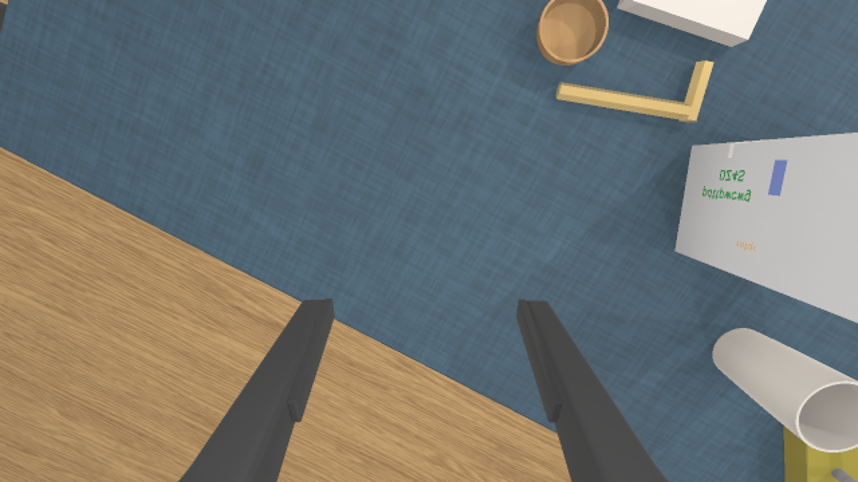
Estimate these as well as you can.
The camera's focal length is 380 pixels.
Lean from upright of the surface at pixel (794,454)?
About 0 degrees
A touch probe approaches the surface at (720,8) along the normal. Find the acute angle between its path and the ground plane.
About 90 degrees
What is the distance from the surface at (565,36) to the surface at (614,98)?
About 39 mm
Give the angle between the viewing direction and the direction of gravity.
About 12 degrees
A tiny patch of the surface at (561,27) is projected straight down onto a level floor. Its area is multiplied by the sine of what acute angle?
About 90 degrees
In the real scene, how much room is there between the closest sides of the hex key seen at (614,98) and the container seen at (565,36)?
About 7 mm
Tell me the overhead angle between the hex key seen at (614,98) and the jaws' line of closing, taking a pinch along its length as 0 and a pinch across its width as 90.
About 9 degrees
